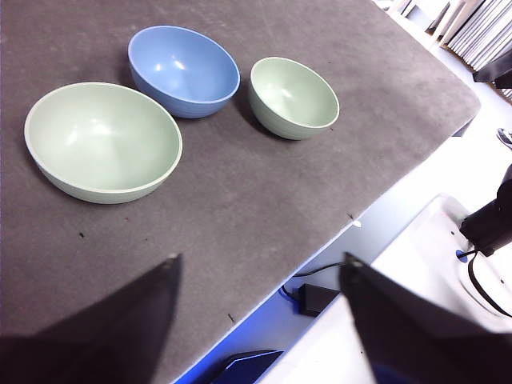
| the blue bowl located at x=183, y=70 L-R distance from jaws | 4.3 inches left. |
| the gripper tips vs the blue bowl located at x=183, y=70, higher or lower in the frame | Lower. |
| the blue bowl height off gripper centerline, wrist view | 2.1 inches up. |
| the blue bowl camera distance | 20.0 inches. |
